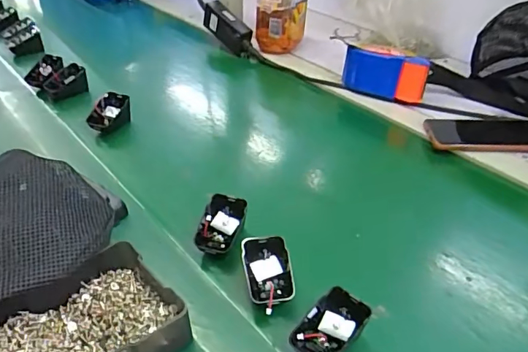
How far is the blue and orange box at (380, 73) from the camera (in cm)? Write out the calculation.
Endpoints: (343, 67), (426, 83)
True size ~ 13.4 cm
Size in the image = sqrt((426 - 343)**2 + (83 - 67)**2) = 85 px
Focal length ~ 470 px
Depth = focal length * true size / size in the image = 470 * 13.4 / 85 = 74.1 cm
